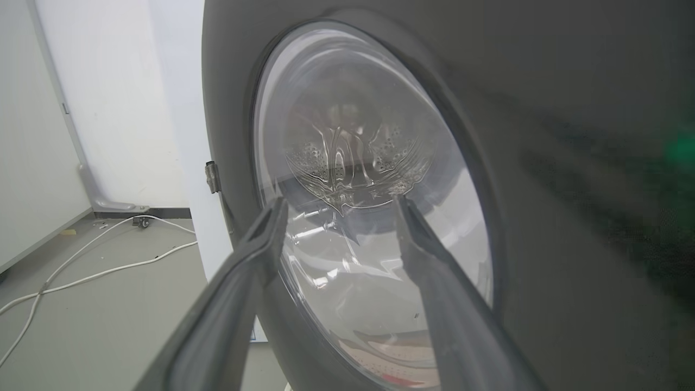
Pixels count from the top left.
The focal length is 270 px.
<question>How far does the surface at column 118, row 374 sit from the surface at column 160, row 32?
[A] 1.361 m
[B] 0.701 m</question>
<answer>[B] 0.701 m</answer>
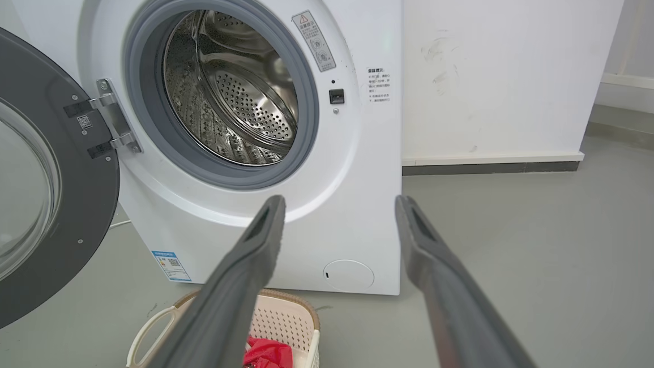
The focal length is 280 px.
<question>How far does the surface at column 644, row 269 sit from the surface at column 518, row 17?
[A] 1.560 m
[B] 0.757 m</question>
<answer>[B] 0.757 m</answer>
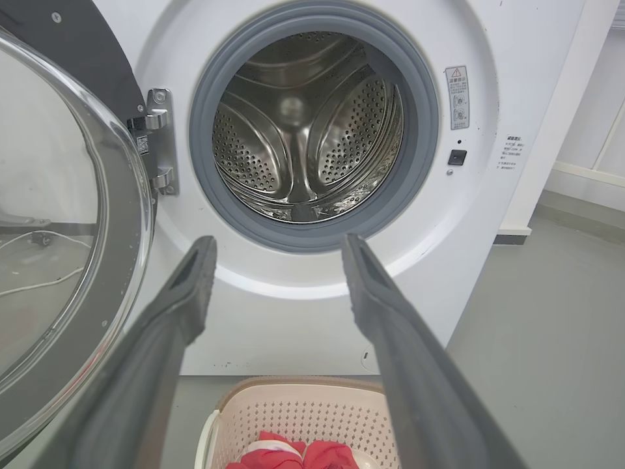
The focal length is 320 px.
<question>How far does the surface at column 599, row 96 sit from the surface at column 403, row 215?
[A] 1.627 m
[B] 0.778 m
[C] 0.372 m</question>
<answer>[A] 1.627 m</answer>
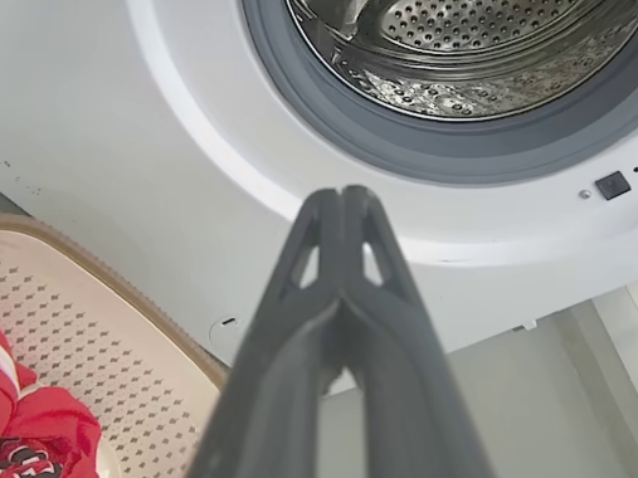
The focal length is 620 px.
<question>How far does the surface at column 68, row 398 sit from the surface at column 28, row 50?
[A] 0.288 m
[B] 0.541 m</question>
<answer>[A] 0.288 m</answer>
